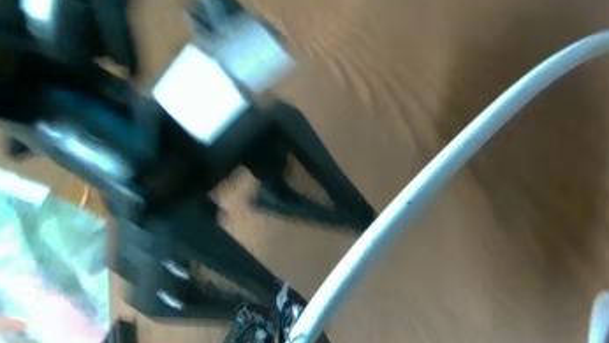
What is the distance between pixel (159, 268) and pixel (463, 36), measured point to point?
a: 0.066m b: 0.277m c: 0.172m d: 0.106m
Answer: b
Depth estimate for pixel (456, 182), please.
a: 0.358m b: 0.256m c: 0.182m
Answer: a
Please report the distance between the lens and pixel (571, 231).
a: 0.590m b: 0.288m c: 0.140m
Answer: b
